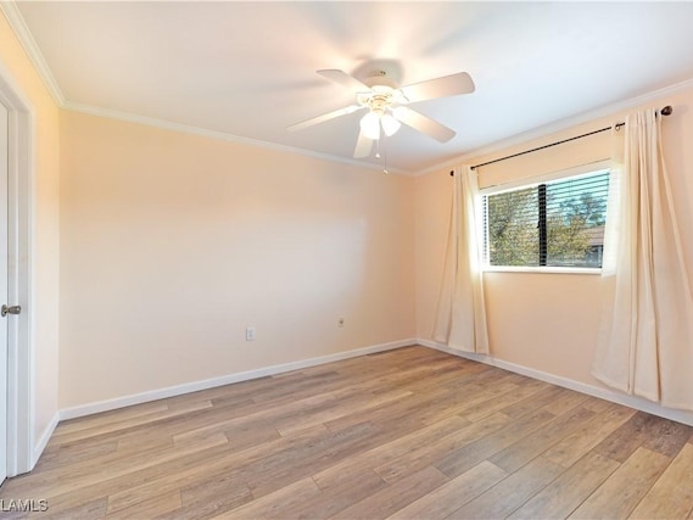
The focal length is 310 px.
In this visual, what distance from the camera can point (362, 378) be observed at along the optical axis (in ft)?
9.98

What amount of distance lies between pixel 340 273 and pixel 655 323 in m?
2.70

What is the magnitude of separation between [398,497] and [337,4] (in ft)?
7.75

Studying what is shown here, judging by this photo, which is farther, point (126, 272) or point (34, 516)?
point (126, 272)

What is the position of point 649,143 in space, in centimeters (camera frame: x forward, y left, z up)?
(220, -217, 84)

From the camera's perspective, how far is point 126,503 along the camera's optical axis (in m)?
1.51

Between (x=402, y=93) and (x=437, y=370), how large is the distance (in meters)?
2.61

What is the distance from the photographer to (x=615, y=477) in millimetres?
1616

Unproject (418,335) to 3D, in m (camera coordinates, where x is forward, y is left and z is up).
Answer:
(4.26, -0.98, -1.03)

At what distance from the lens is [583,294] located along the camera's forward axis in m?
2.63

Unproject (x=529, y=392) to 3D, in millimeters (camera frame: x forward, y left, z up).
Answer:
(2648, -1563, -1134)

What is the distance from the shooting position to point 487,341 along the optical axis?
332 cm

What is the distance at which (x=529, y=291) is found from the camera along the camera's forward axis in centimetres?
302

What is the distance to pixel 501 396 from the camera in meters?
2.60

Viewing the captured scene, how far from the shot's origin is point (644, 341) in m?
2.17

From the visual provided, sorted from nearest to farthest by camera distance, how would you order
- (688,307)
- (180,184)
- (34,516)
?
(34,516) → (688,307) → (180,184)

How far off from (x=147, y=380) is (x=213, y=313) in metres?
0.71

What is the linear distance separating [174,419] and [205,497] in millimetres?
944

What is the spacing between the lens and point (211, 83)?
213 cm

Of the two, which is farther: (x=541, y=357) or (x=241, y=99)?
(x=541, y=357)

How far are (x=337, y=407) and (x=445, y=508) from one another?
1138 mm

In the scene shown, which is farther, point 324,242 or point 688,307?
point 324,242

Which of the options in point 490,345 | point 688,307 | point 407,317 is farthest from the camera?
point 407,317
